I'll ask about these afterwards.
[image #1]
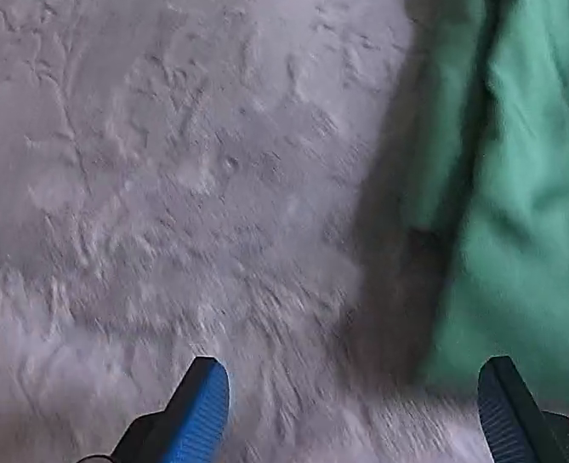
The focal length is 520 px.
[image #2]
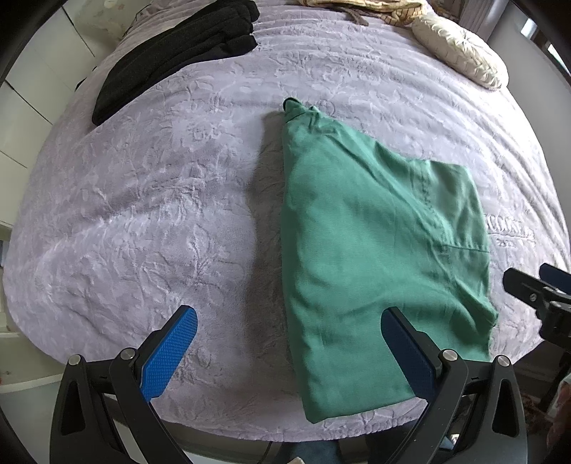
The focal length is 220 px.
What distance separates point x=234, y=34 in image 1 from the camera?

around 8.1 inches

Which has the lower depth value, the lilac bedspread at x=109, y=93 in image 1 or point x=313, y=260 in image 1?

point x=313, y=260 in image 1

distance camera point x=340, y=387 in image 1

around 6.3 inches

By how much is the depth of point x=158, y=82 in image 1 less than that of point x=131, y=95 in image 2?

3.3 inches

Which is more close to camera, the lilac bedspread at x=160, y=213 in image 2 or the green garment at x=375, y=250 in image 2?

the green garment

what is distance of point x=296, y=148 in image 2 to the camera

around 8.8 inches

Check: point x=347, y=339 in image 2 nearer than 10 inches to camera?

yes

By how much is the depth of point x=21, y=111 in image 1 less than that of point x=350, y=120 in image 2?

2.3 inches

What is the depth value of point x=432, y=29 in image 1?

around 7.4 inches

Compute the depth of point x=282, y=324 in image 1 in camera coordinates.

around 6.7 inches

